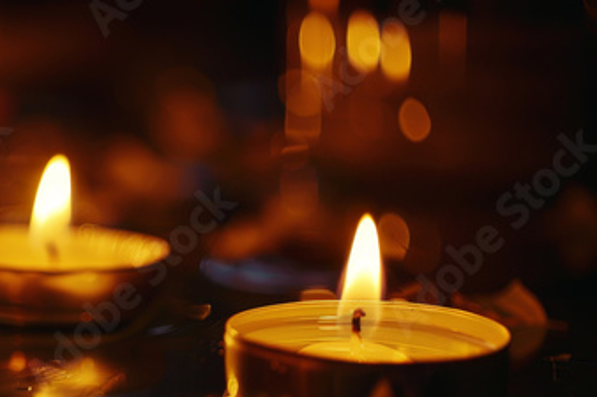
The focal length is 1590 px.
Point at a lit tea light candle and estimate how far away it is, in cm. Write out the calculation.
Pixel: (361, 369)
Endpoints: (226, 373), (506, 366)
Span in the image = √((506 - 226)² + (373 - 366)²) = 280 px
True span ≈ 3.8 cm
Distance from the camera = focal length × true span / span in the image = 1590 × 3.8 / 280 = 21.6 cm
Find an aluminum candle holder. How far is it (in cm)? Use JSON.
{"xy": [57, 283], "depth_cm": 26.6}
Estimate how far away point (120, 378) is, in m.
0.253
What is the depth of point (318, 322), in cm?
24.6
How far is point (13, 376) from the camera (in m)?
0.252
